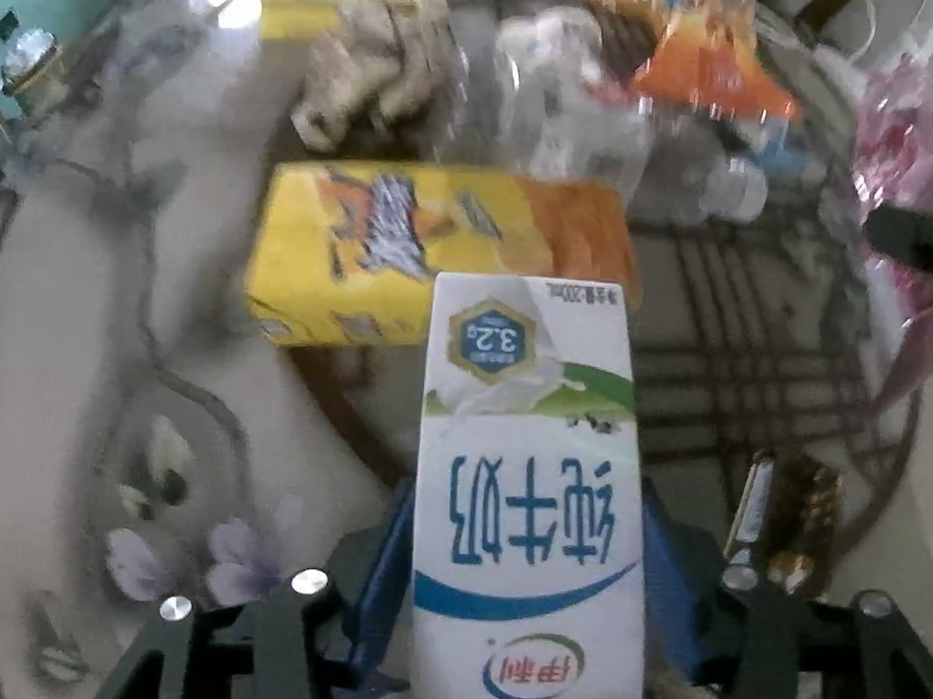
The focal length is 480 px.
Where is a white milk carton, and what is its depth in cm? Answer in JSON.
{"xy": [525, 501], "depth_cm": 10.1}
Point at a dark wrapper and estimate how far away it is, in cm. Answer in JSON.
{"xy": [787, 515], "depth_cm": 17.2}
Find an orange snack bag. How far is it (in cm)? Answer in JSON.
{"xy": [709, 64], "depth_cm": 23.6}
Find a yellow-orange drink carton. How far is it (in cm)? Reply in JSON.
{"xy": [436, 252], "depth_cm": 14.8}
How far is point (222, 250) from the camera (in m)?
0.168
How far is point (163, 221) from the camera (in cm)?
16.4
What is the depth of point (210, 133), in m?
0.185
